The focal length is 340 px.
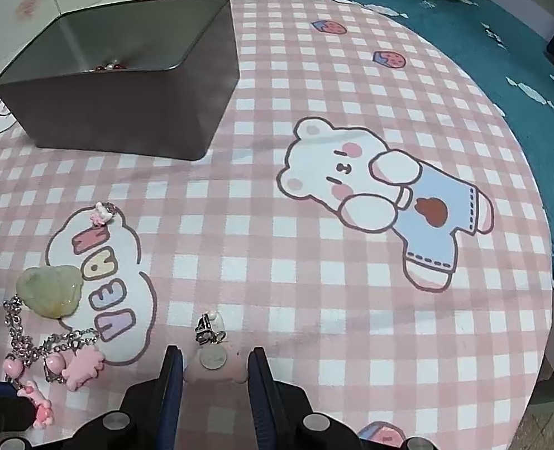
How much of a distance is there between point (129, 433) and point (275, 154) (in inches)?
6.63

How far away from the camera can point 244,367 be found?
0.468 ft

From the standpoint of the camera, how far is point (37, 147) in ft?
0.689

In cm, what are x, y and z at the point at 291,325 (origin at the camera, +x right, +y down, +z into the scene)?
(0.7, 4.5, 15.3)

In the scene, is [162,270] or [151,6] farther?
[151,6]

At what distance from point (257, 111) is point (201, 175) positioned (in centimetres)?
6.2

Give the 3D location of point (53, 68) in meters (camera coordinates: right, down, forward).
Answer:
(-0.166, -0.132, 0.211)

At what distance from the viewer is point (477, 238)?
0.584 ft

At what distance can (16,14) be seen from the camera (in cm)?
83.1

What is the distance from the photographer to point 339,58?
10.06 inches

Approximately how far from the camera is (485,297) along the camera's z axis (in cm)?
16.1

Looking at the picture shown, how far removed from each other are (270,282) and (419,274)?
0.078m

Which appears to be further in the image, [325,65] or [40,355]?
[325,65]

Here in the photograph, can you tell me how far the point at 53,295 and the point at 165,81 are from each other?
121 mm

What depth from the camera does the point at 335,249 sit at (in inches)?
6.77

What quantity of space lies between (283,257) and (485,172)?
0.154m

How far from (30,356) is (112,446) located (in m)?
0.124

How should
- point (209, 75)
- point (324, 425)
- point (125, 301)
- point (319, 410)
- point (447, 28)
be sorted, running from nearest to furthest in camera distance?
point (324, 425) < point (319, 410) < point (125, 301) < point (209, 75) < point (447, 28)

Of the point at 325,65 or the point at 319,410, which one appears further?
the point at 325,65

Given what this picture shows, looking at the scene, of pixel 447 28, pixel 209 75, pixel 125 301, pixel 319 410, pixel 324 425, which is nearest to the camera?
pixel 324 425

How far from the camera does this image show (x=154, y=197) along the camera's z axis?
0.612 feet

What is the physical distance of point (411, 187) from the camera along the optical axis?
19.3 cm

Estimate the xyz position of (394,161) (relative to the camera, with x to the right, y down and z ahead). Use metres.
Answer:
(0.073, -0.040, 0.202)
